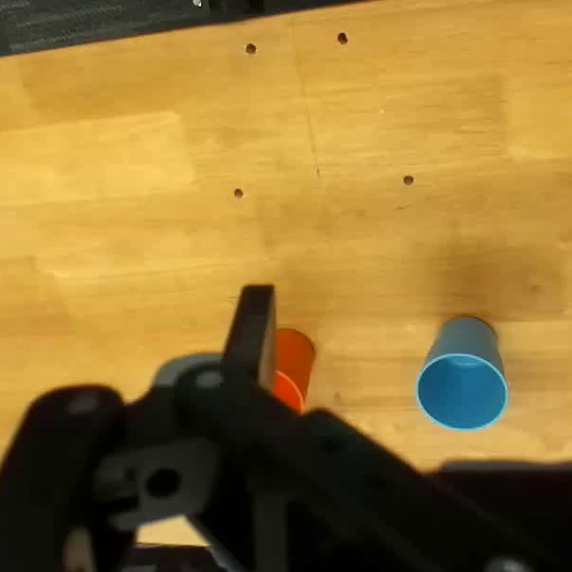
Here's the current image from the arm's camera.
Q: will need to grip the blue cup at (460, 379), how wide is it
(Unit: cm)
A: About 7.3 cm.
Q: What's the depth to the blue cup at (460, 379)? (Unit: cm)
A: About 64.0 cm.
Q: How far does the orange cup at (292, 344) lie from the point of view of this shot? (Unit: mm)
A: About 663 mm.
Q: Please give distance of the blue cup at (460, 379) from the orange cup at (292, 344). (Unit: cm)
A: About 16.1 cm.
